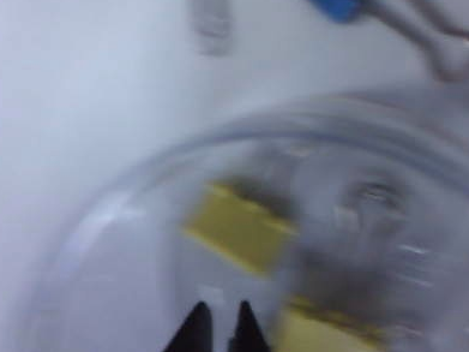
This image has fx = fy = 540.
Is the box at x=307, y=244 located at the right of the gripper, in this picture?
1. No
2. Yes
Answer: 2
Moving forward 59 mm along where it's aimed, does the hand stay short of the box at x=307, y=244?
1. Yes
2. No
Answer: 2
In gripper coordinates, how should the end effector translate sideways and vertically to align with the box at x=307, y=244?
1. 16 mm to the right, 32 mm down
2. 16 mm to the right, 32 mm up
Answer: 1
